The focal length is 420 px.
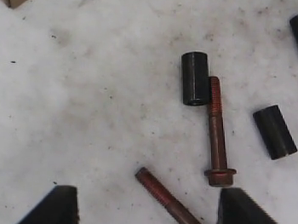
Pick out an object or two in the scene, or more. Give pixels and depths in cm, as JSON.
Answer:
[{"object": "loose bolt", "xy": [176, 214], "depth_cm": 25.7}]

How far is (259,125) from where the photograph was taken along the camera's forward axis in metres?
0.283

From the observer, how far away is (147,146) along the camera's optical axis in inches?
10.68

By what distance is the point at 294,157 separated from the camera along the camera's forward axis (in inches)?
11.44

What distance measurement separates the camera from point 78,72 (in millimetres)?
273

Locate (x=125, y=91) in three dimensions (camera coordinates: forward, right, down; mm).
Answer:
(276, -15, -14)

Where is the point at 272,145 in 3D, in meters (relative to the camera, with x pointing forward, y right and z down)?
(0.278, 0.080, 0.022)

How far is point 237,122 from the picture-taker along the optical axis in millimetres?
288

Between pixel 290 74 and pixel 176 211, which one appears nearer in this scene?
pixel 176 211

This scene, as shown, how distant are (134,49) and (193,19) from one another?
0.050 m

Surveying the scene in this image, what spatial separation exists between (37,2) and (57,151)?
0.101m

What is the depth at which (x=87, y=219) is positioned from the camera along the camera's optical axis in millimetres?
254

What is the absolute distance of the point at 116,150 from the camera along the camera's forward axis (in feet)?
0.874

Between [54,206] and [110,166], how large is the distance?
0.536 ft

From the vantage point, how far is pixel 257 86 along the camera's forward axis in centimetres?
29.8

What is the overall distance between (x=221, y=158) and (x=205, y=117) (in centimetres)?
3.1

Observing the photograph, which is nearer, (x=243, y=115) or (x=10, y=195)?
(x=10, y=195)
